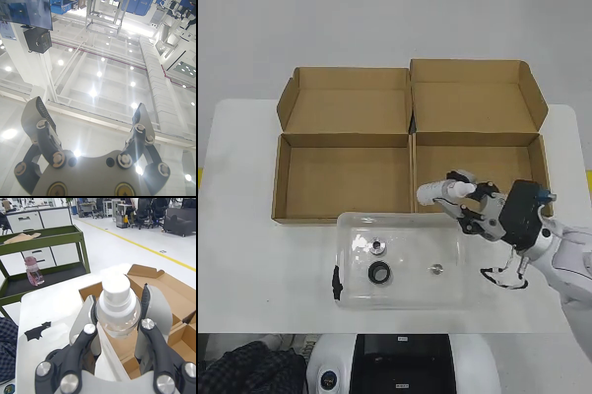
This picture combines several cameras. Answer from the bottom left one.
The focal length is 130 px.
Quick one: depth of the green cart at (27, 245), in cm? 79 cm
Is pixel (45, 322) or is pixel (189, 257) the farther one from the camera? pixel (189, 257)
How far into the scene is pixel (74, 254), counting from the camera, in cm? 208 cm
